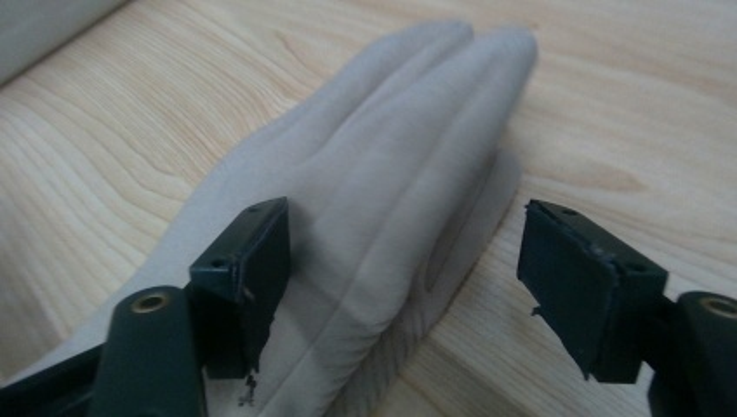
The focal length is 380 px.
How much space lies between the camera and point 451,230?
0.10 metres

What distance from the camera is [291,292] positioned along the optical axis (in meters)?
0.09

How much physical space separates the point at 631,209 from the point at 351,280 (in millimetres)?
96

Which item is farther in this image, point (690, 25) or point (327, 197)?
point (690, 25)

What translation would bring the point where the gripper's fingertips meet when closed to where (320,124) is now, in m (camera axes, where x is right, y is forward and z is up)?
(-0.024, 0.007, 0.035)

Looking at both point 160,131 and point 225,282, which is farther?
point 160,131

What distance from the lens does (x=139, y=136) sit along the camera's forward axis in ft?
0.61

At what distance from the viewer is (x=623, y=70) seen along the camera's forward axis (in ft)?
0.49

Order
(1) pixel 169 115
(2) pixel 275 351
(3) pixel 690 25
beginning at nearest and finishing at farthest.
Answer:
(2) pixel 275 351 → (3) pixel 690 25 → (1) pixel 169 115

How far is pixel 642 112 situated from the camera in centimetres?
13.8

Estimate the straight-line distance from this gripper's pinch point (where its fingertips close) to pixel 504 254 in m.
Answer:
0.04

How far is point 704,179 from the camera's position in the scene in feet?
0.40

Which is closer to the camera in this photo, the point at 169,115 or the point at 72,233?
the point at 72,233

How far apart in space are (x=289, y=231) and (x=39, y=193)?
0.16 meters

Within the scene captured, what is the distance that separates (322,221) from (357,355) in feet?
0.11

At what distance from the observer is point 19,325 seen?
0.14 metres

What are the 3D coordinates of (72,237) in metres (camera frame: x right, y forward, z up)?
(-0.127, 0.161, -0.012)

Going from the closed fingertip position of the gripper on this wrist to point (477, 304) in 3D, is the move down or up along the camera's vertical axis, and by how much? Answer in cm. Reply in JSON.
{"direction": "down", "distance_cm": 2.1}

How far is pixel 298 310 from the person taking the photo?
0.09 meters

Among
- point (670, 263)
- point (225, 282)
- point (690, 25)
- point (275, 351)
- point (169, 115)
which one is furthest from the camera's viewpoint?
point (169, 115)

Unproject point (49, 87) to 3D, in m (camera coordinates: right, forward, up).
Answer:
(-0.192, 0.227, 0.074)

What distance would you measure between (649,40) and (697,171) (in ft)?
0.22

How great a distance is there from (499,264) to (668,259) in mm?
48

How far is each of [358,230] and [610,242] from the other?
0.05m

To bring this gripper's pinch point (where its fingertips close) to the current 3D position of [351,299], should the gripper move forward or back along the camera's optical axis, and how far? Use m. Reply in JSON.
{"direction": "back", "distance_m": 0.025}

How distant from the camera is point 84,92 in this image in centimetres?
21.7

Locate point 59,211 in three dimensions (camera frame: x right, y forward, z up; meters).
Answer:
(-0.140, 0.171, -0.001)
